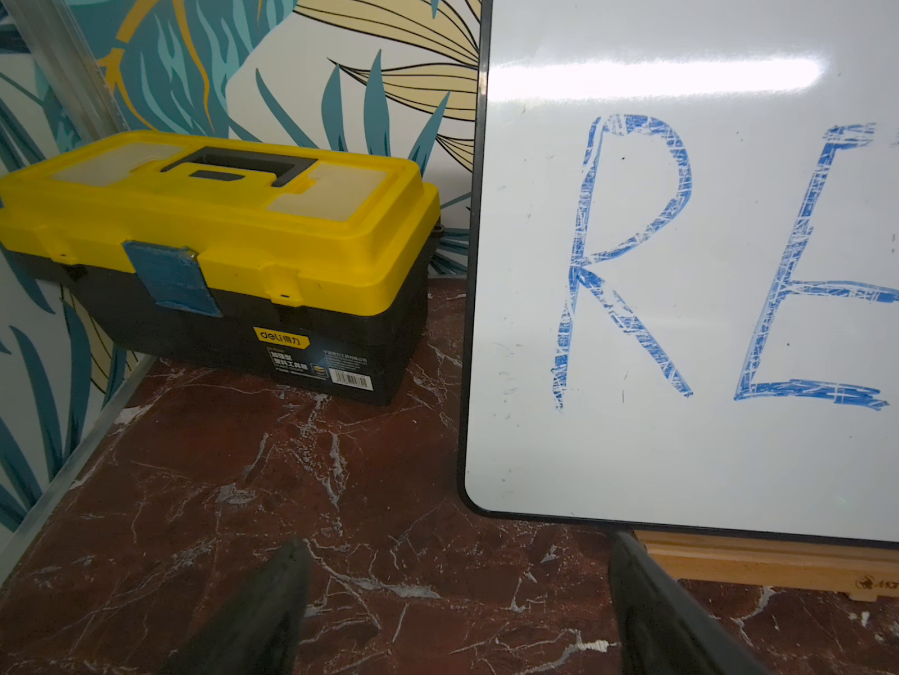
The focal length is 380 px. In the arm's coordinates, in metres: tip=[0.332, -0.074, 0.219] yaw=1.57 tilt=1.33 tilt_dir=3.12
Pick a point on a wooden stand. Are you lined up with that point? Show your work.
Wooden stand: at (863, 572)
Spot straight below the gripper: below the picture
Error right in the picture ≈ 0.264 m
Error up in the picture ≈ 0.047 m
Picture right, in the arm's axes = (cos(yaw), sin(yaw)) = (cos(1.57), sin(1.57)) = (0.001, 1.000)
Picture up, in the arm's axes = (-sin(yaw), cos(yaw)) = (-1.000, 0.001)
Move = error right × picture right + error up × picture up = 0.264 × (0.001, 1.000) + 0.047 × (-1.000, 0.001) = (-0.047, 0.264) m
Target = tip + move = (0.332, -0.074) + (-0.047, 0.264) = (0.285, 0.190) m
Length of the move = √((-0.047)² + 0.264²) = 0.268 m
Lined up (within 0.02 m)? 0.268 ≥ 0.02, so no
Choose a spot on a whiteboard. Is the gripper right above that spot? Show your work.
Whiteboard: at (732, 364)
Spot straight below the gripper: below the picture
Error right in the picture ≈ 0.173 m
Error up in the picture ≈ 0.124 m
Picture right, in the arm's axes = (cos(yaw), sin(yaw)) = (cos(1.57), sin(1.57)) = (0.001, 1.000)
Picture up, in the arm's axes = (-sin(yaw), cos(yaw)) = (-1.000, 0.001)
Move = error right × picture right + error up × picture up = 0.173 × (0.001, 1.000) + 0.124 × (-1.000, 0.001) = (-0.124, 0.173) m
Target = tip + move = (0.332, -0.074) + (-0.124, 0.173) = (0.208, 0.099) m
Length of the move = √((-0.124)² + 0.173²) = 0.213 m
Lined up (within 0.02 m)? 0.213 ≥ 0.02, so no
